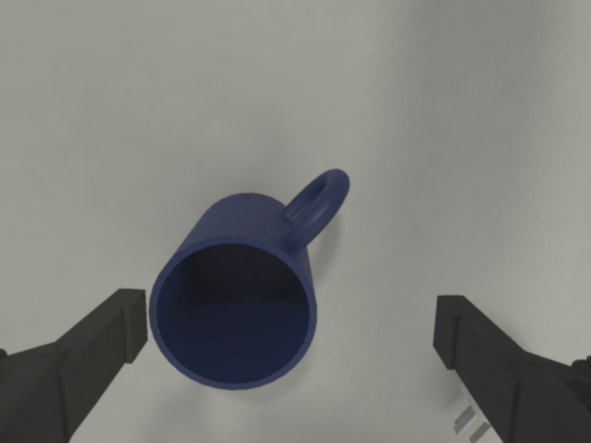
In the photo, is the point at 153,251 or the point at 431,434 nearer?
the point at 153,251

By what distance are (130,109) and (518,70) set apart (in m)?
0.206

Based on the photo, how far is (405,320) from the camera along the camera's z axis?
10.98 inches

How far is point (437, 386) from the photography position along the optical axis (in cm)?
29.0

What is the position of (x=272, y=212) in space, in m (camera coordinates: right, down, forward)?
(-0.011, -0.004, 0.223)

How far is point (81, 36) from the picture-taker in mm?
236

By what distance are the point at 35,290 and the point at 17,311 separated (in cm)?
1.8

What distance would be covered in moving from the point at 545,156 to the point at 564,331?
0.361 feet

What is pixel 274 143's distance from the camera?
0.825ft

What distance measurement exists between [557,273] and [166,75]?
9.79 inches

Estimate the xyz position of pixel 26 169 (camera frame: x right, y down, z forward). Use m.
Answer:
(-0.146, -0.028, 0.252)

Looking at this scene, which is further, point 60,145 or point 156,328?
point 60,145

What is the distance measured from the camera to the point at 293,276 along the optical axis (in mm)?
266

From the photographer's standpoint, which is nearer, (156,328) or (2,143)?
(156,328)

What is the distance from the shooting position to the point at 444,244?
0.879 feet

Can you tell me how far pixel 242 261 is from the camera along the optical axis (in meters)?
0.263

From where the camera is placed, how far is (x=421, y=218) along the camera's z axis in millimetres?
264

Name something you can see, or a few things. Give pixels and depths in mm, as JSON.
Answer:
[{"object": "mug", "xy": [245, 289], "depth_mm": 267}]
